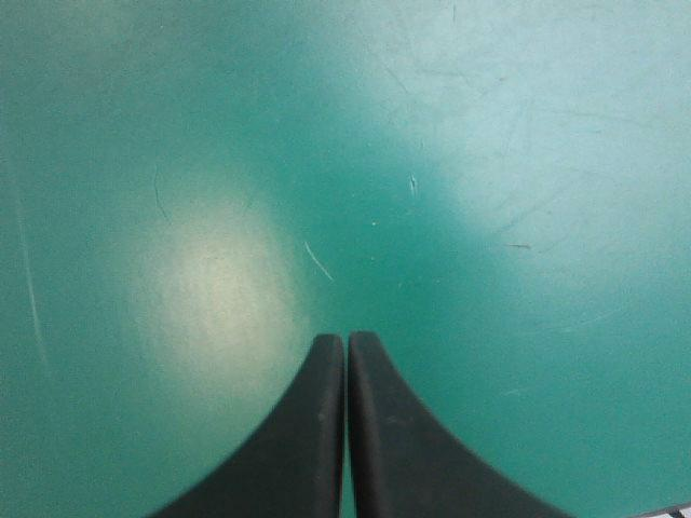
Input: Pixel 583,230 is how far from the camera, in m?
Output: 0.216 m.
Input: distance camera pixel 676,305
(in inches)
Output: 8.5 in.
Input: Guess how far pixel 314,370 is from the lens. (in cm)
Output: 9.7 cm.
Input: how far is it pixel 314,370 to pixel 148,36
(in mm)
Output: 190 mm.
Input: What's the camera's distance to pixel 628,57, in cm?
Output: 20.6 cm.
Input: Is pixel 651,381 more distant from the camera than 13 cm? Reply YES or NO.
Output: YES.
